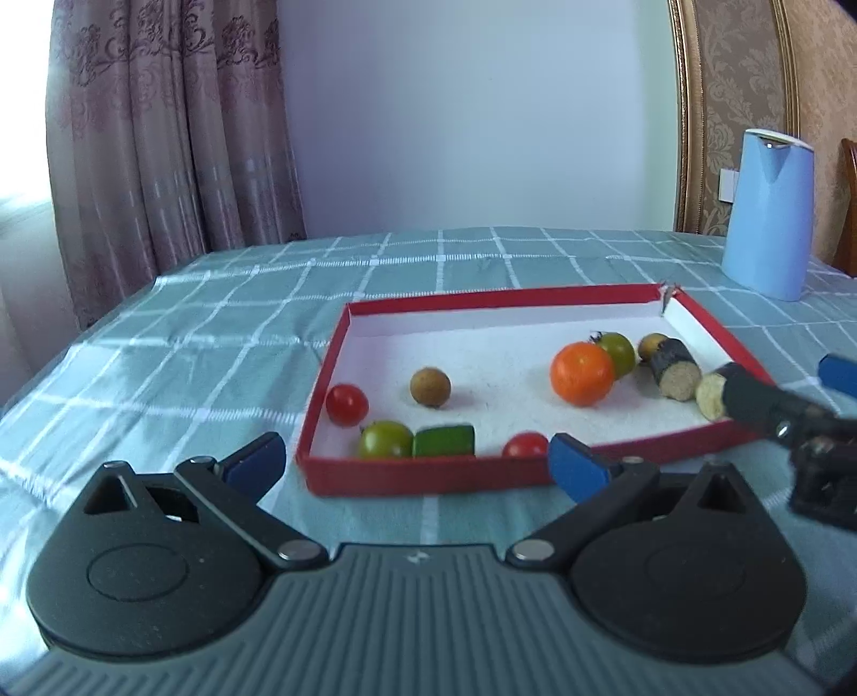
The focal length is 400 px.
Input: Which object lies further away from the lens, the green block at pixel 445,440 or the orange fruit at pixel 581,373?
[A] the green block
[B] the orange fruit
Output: B
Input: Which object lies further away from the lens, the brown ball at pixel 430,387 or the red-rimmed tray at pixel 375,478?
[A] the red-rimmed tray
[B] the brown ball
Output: B
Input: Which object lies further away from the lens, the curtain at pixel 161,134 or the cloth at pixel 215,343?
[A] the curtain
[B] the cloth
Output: A
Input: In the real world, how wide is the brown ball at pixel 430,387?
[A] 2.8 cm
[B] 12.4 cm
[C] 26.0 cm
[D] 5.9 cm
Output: A
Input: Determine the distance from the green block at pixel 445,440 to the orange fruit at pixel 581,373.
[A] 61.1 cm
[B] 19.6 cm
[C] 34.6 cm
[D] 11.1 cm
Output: D
